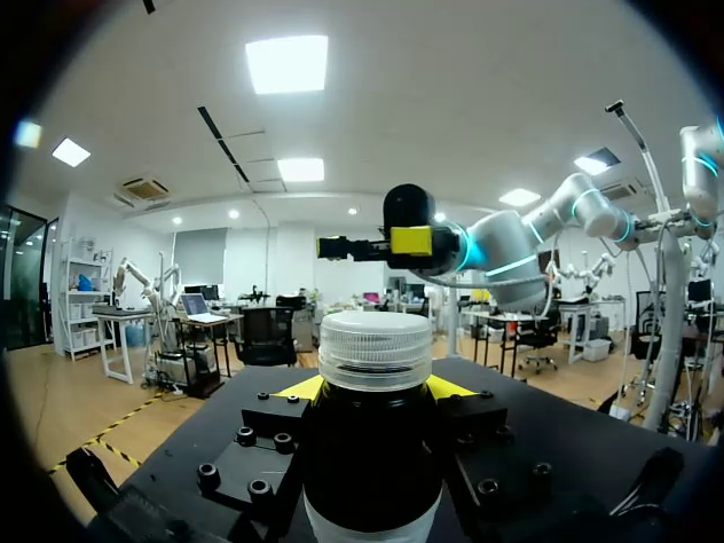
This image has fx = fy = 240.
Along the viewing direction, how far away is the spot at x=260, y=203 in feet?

Looks like 10.9ft.

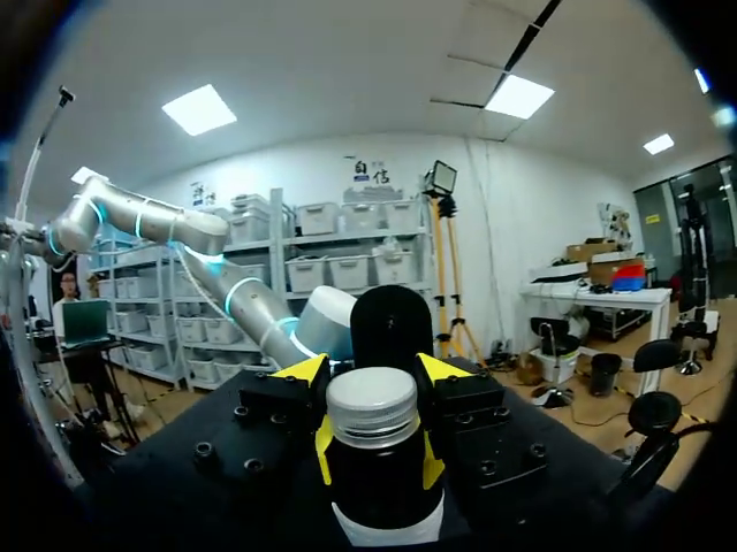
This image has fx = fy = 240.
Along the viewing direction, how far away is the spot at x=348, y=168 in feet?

Looks like 7.6ft.

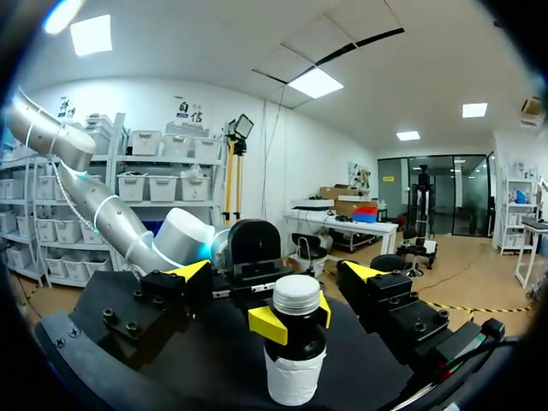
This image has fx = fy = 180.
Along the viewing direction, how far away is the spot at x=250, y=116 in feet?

Looks like 8.1ft.

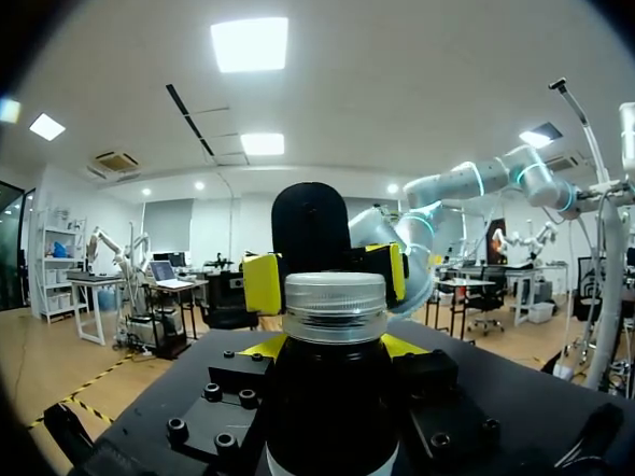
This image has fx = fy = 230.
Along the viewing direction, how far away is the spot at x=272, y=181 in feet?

Looks like 12.4ft.

